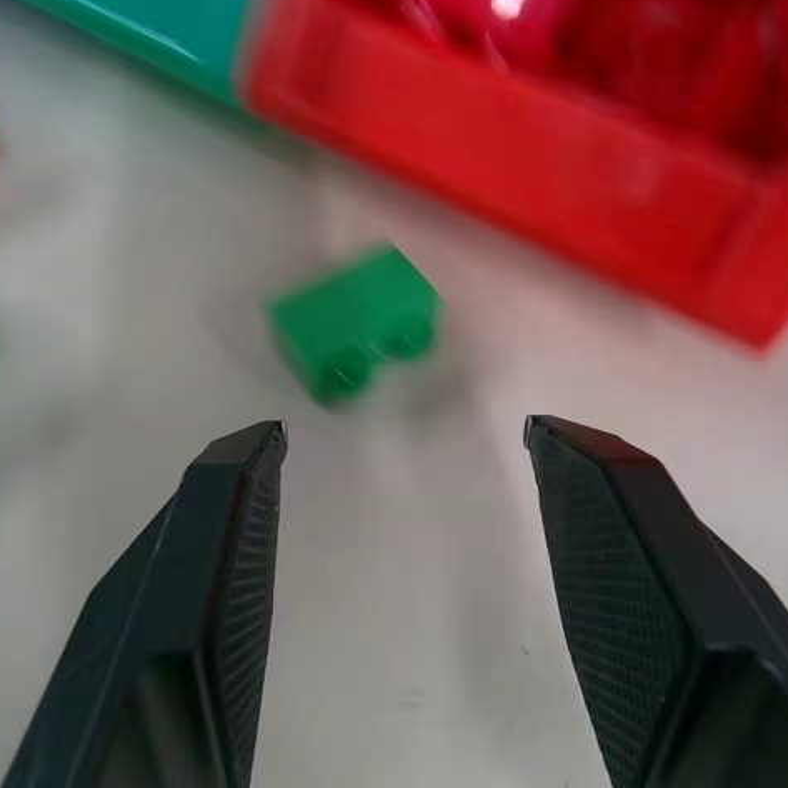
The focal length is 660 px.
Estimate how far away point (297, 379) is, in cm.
12.6
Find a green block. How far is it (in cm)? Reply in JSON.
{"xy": [364, 317], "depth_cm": 11.7}
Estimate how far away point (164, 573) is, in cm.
6.5
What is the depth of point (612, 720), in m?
0.071
